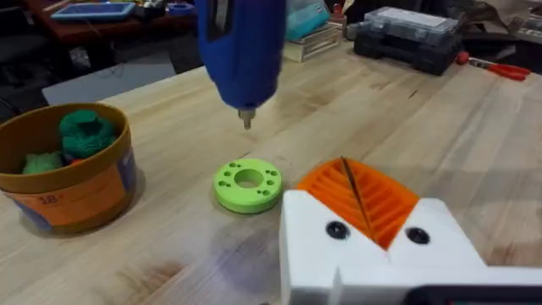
From the blue screwdriver located at <241, 52> to the bucket located at <63, 182> it is 9.3 inches.
The spot at <56, 262> and the spot at <431, 144> sit about 21.3 inches from each other.
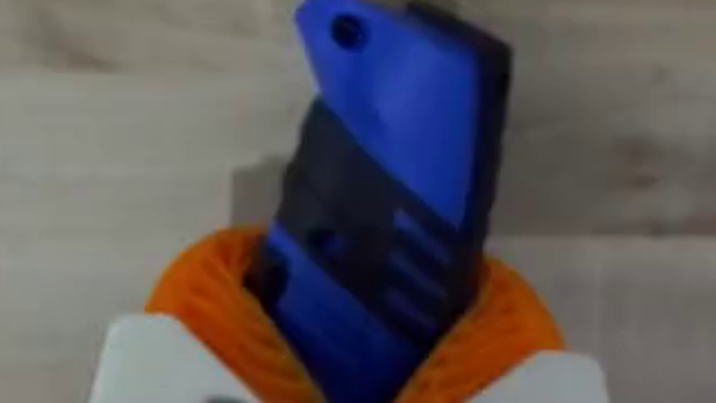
From the blue screwdriver located at <390, 192> to the spot at <67, 96> it is 3.6 inches.
The spot at <274, 54> and the spot at <365, 212> sit about 2.1 inches from each other.
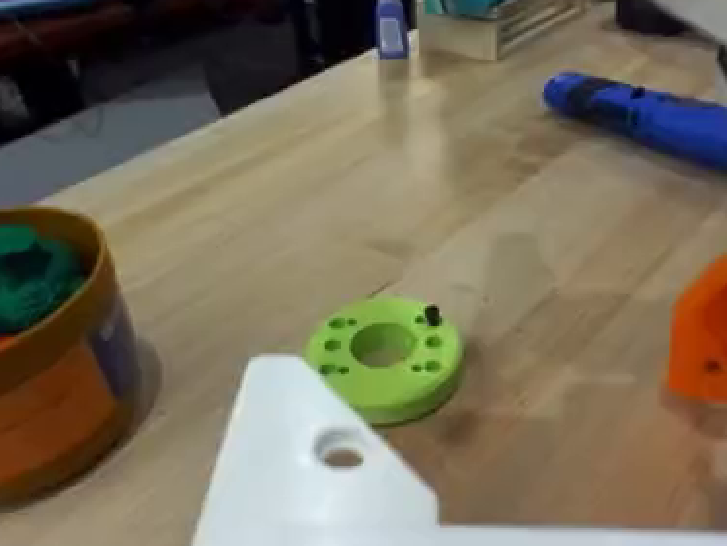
From the small blue bottle located at <390, 22> to the spot at <690, 476> it is 23.5 inches.
The spot at <513, 299> and the spot at <441, 116> sit about 11.2 inches from each other.
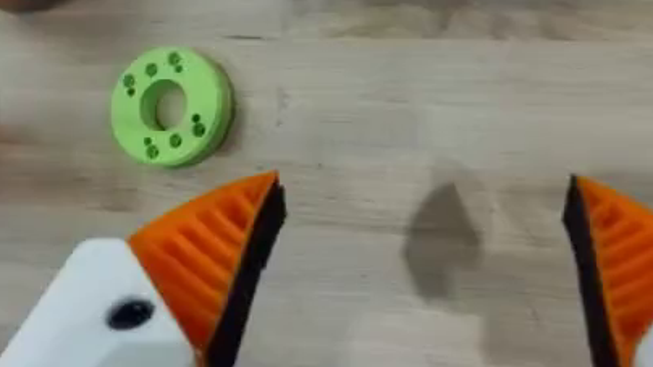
From the spot at <165, 84> to the spot at <482, 325> it is 11.2 inches.
The spot at <333, 246> and the spot at <396, 92> sit about 4.6 inches from each other.
